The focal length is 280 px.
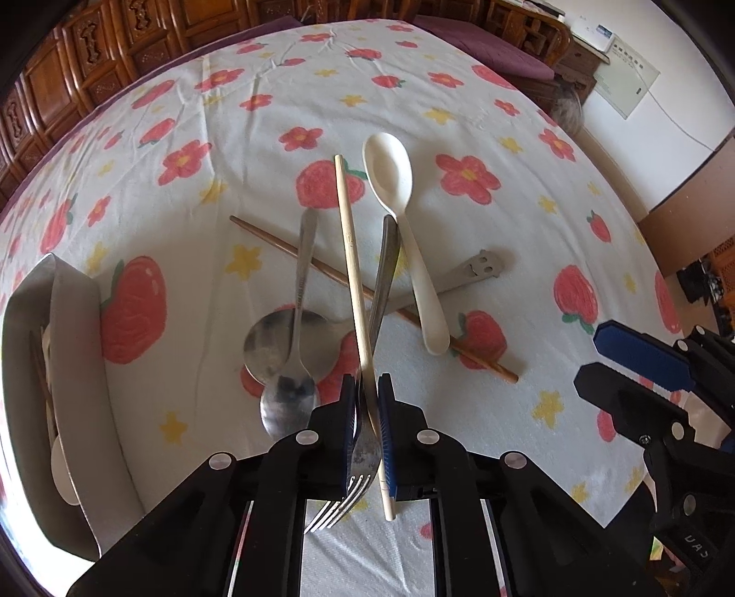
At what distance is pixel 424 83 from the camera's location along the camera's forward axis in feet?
0.78

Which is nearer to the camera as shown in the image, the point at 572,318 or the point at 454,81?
the point at 572,318

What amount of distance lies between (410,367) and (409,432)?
0.217ft

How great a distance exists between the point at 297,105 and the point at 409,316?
0.23 metres

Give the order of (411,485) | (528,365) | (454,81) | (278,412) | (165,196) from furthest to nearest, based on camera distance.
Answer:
(454,81)
(165,196)
(528,365)
(278,412)
(411,485)

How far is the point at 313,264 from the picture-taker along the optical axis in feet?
0.53

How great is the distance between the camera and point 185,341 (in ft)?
0.47

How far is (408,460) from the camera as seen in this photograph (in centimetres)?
7.3

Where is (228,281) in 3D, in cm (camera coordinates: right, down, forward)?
(-8.4, -1.9, 15.6)

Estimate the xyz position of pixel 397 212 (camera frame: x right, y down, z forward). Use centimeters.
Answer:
(1.9, -6.4, 17.4)

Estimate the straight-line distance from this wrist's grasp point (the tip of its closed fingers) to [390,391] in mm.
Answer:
27

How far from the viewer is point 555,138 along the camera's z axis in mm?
233

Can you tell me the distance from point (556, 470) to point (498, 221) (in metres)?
0.18

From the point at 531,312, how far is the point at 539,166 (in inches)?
6.29

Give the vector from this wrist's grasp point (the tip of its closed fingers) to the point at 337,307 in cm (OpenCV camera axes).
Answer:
(-1.6, -3.7, 2.5)

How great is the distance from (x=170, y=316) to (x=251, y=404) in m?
0.08

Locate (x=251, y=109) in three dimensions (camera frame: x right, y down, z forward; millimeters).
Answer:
(-113, -199, 208)

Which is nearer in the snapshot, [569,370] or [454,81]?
[569,370]

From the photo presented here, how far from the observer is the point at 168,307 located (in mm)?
148

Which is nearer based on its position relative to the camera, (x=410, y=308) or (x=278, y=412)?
(x=278, y=412)

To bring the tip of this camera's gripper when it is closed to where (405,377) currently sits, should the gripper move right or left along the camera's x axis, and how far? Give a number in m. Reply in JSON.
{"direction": "right", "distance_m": 0.021}

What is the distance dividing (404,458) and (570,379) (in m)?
0.15

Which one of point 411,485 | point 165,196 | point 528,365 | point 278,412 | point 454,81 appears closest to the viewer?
point 411,485

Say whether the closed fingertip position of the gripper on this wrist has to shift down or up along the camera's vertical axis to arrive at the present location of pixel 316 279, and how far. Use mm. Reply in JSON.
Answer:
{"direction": "up", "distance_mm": 54}

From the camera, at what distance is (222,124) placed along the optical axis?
7.91 inches

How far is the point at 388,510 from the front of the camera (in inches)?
4.82

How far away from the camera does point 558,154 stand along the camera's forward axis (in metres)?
0.22
